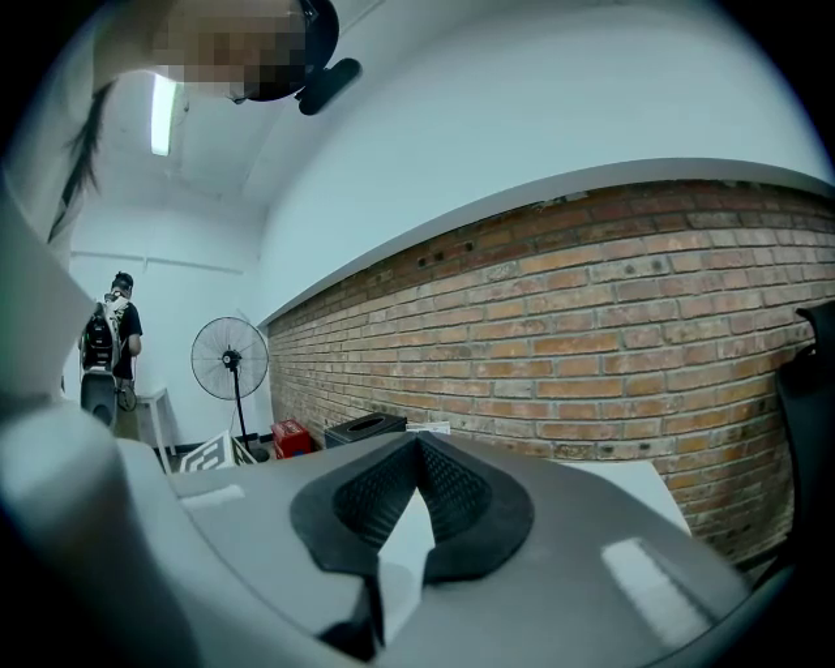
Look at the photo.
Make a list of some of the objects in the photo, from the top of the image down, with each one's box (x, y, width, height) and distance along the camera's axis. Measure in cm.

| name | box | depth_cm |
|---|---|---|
| black box | [325, 414, 82, 35] | 53.6 |
| red box | [271, 420, 41, 39] | 112.5 |

